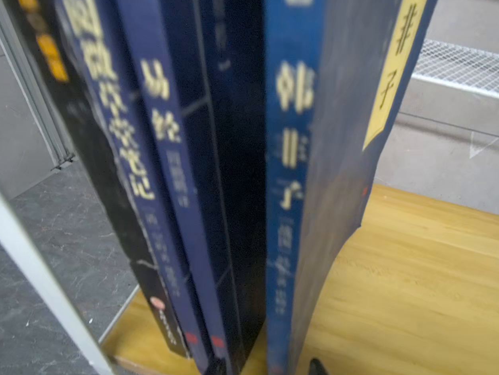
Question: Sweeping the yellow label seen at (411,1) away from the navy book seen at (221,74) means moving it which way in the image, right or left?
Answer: Right.

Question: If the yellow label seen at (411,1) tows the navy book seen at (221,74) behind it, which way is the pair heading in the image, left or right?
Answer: Right.

